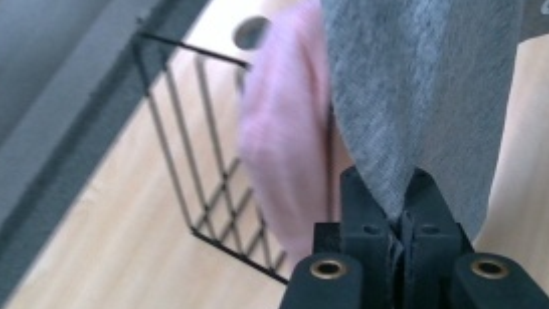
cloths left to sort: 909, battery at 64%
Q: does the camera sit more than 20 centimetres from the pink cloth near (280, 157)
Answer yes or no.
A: Yes
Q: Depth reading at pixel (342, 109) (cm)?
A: Estimated at 8.3 centimetres.
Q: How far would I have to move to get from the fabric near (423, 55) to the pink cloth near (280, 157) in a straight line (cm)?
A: roughly 16.4 centimetres
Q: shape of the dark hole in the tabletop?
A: roughly round
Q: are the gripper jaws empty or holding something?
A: The jaws are holding something.
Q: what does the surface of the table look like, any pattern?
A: light wood grain
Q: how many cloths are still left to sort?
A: 909 cloths
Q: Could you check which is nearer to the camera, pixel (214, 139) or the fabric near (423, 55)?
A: The nearer one is the fabric near (423, 55).
